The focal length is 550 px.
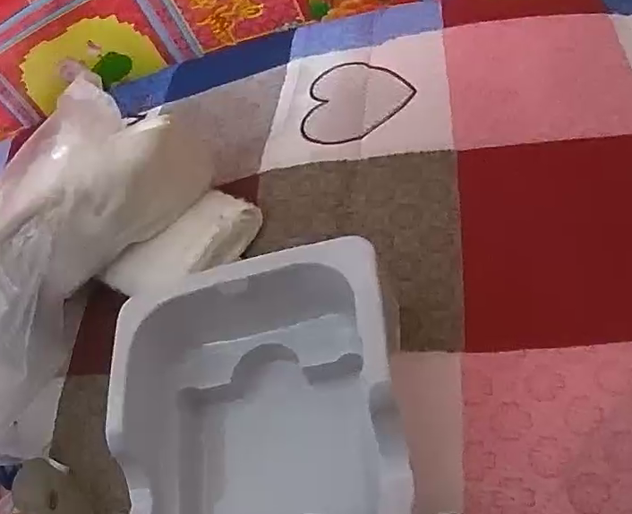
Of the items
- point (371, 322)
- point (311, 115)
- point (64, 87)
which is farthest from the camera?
point (64, 87)

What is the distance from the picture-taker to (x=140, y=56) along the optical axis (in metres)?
0.32

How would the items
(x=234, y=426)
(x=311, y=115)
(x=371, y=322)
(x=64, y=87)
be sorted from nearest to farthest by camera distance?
(x=371, y=322) → (x=234, y=426) → (x=311, y=115) → (x=64, y=87)

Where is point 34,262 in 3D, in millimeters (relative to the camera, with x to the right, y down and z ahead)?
(-96, -3, 173)

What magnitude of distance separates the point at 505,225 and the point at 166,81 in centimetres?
22.4

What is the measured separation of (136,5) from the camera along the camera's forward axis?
0.956 feet

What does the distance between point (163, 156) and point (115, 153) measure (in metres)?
0.02

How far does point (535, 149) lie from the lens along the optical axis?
17.7 centimetres

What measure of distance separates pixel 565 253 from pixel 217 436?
0.11 meters

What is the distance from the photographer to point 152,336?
14.5 cm

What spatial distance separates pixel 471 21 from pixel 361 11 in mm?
70

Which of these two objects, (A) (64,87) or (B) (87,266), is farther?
(A) (64,87)

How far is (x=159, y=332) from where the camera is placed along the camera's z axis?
0.479ft

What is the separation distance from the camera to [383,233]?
178mm

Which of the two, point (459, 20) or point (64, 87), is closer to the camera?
point (459, 20)

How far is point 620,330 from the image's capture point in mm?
129

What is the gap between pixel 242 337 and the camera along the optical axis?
0.15 meters

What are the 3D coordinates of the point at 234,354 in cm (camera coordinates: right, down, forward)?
(-2.2, 2.6, 14.8)

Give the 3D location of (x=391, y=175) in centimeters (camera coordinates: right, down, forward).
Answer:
(2.6, -2.9, 19.3)

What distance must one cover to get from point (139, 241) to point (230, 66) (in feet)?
0.43

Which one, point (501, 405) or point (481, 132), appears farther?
point (481, 132)

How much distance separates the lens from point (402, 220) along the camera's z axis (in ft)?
0.58

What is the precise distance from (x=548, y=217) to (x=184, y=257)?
118mm
